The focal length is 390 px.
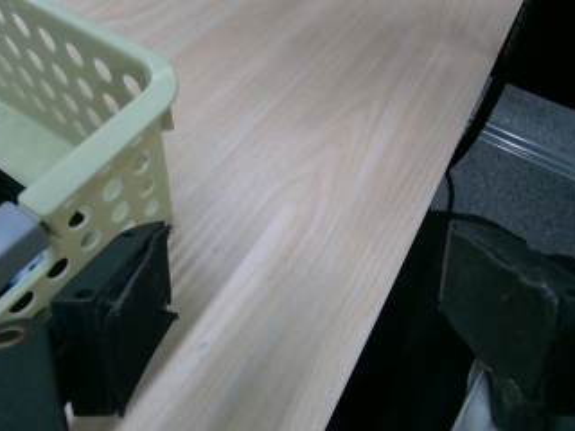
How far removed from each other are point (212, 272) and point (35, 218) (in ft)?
0.31

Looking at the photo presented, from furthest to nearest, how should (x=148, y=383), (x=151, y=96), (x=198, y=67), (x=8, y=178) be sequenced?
(x=198, y=67) → (x=8, y=178) → (x=148, y=383) → (x=151, y=96)

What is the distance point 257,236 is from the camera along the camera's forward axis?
0.637 feet

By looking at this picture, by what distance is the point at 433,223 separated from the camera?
0.34 metres

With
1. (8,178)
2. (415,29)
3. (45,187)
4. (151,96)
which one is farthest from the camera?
(415,29)

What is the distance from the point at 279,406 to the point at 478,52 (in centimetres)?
30.2

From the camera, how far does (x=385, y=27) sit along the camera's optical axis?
12.41 inches

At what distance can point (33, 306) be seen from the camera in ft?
0.43

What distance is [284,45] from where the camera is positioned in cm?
28.5

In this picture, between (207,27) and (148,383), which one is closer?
(148,383)

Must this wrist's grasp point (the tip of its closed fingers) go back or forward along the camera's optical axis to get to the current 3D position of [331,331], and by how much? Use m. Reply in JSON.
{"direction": "forward", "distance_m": 0.059}

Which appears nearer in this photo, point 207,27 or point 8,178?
point 8,178

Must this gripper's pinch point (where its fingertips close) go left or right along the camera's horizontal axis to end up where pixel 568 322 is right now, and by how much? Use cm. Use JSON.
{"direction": "right", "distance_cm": 4.0}

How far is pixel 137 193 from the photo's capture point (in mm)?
152

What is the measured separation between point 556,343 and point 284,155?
0.18 meters

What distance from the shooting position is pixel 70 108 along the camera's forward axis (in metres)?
0.18

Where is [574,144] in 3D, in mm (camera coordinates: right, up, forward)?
(1040, 258, 1440)

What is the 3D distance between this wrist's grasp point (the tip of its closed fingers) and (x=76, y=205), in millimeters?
74

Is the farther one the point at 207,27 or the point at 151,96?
the point at 207,27

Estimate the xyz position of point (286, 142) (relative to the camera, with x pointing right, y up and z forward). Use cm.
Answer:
(-0.1, 4.3, 23.2)

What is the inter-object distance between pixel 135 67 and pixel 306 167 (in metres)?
0.11

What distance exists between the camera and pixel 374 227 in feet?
0.68

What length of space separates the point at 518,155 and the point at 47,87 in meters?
1.49

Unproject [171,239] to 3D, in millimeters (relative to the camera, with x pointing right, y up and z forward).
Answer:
(-56, -12, 186)

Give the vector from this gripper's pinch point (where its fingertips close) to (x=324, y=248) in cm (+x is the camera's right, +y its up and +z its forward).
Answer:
(1.2, -0.9, 8.1)

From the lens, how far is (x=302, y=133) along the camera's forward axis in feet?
0.78

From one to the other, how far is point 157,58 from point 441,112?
0.20 m
